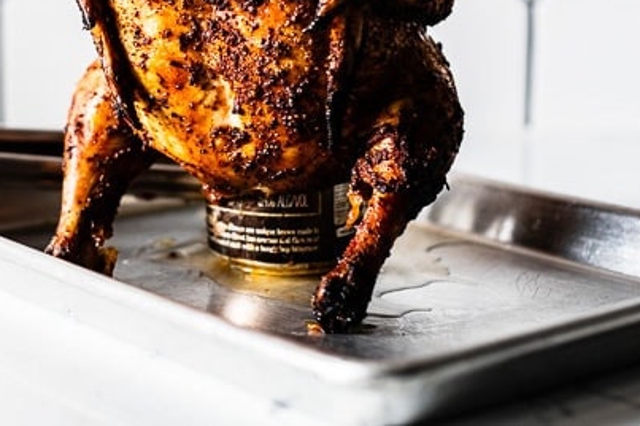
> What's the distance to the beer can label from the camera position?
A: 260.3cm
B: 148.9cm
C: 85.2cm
C: 85.2cm
